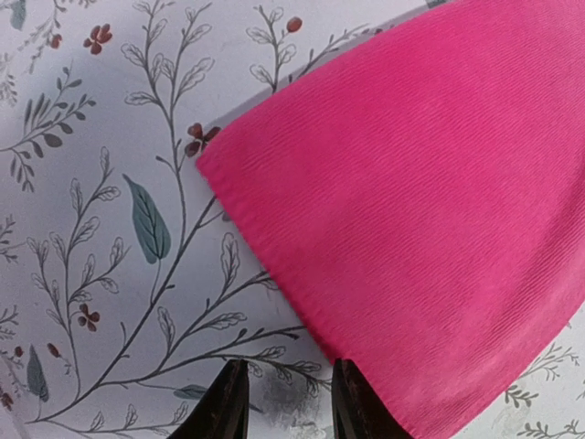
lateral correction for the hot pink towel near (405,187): right
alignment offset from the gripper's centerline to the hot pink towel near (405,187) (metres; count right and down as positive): (0.04, -0.05)
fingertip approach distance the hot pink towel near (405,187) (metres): 0.04
